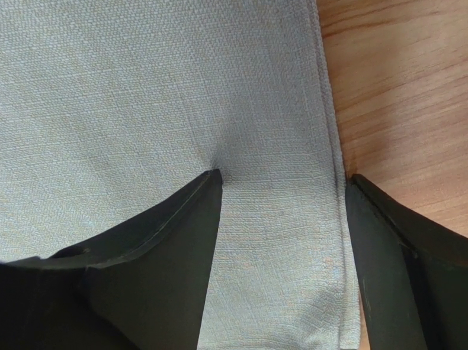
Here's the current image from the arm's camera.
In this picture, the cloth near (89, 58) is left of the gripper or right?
Left.
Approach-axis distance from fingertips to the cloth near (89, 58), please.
2.4 cm.
